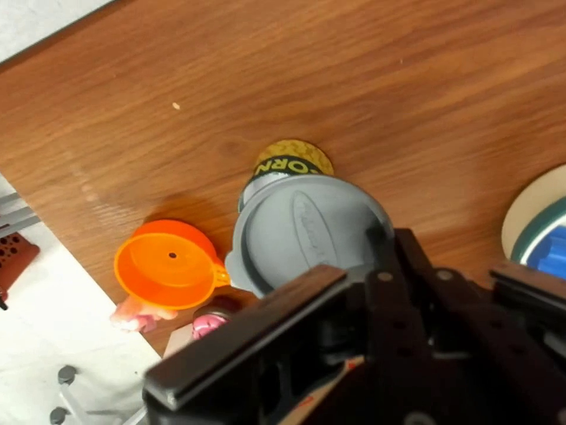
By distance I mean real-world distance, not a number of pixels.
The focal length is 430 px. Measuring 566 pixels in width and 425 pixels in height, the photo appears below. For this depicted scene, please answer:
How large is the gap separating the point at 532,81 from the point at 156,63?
257 millimetres

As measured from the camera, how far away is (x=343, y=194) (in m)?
0.168

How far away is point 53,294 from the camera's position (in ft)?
5.655

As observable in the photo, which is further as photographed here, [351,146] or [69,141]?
[69,141]

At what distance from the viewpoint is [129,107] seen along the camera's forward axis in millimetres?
341

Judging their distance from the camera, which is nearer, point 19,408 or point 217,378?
point 217,378

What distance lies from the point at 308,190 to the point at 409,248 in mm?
47

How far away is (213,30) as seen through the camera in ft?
0.973

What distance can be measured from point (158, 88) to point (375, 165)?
0.171 m

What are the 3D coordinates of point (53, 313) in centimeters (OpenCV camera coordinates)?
(-90.2, 39.8, 178.7)

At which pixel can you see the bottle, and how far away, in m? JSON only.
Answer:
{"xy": [292, 156], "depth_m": 0.302}

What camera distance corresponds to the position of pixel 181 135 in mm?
345

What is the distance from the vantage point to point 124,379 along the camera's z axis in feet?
6.363

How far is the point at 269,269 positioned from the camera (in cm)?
19.2

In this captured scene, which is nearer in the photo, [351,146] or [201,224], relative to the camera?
[351,146]

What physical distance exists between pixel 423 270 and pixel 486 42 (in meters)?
0.202

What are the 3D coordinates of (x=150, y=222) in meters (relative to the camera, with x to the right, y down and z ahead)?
(-0.115, 0.009, 0.386)

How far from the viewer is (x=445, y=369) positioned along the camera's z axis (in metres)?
0.085
